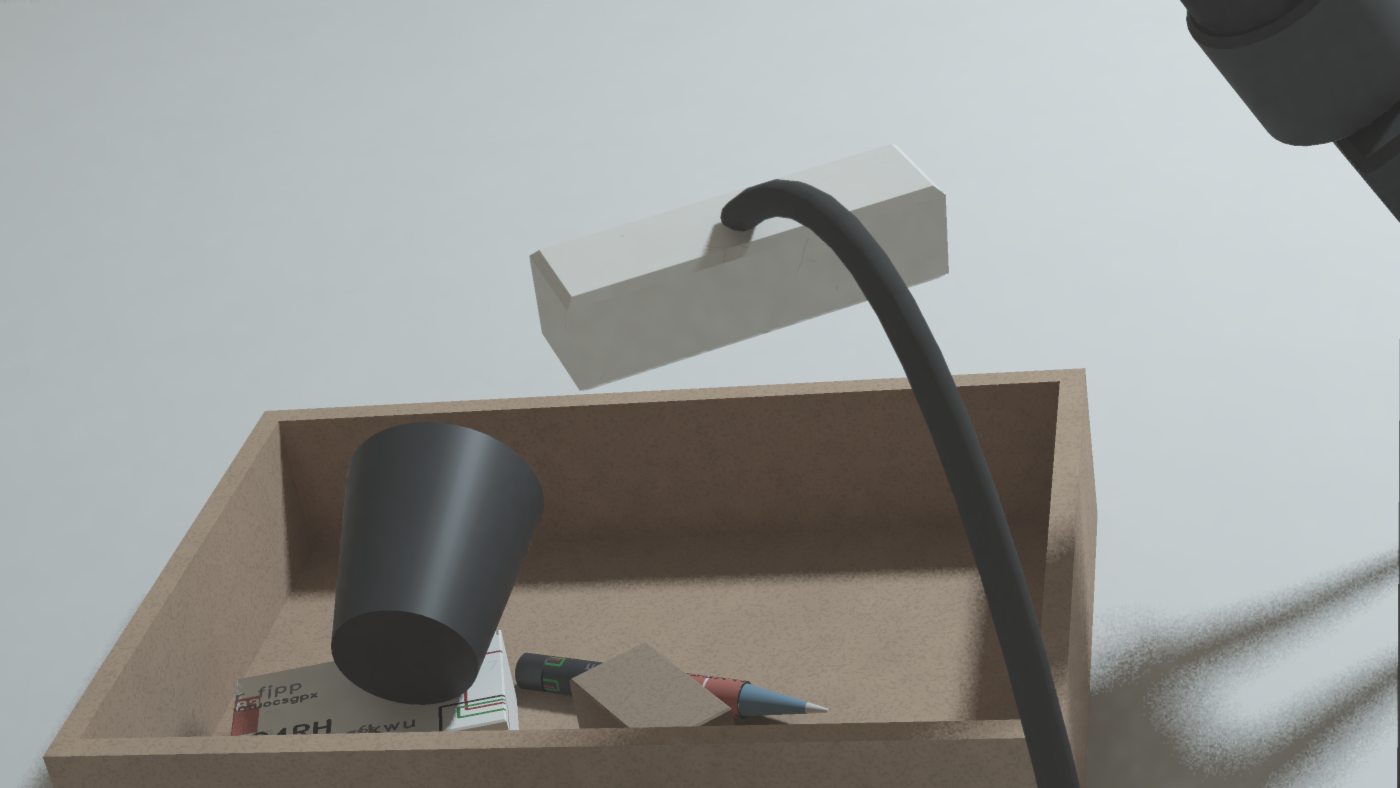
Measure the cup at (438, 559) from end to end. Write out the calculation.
Physical size ≈ 11.2 cm
Edges: (425, 704), (451, 424)
Size in the image = sqrt((451 - 425)^2 + (704 - 424)^2) = 281 px
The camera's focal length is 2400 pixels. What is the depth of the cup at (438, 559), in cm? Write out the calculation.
Depth = focal length * physical size / size in the image = 2400 * 11.2 / 281 = 95.7 cm
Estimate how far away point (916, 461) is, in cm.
106.5
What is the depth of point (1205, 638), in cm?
98.1
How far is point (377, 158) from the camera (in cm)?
158.5
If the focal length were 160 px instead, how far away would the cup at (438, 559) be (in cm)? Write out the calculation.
Depth = focal length * physical size / size in the image = 160 * 11.2 / 281 = 6.4 cm
